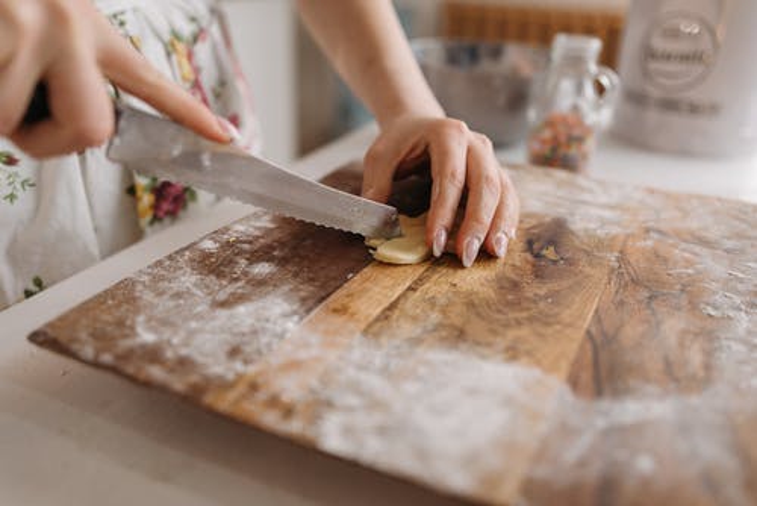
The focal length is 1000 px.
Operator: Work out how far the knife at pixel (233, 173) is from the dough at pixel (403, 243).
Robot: About 12.6 cm.
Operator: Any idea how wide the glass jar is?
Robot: About 7.2 cm.
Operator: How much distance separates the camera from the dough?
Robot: About 69.1 cm.
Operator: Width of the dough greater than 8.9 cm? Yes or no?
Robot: No.
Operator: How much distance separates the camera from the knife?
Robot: About 65.4 cm.
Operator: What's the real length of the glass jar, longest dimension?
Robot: About 12.4 cm.
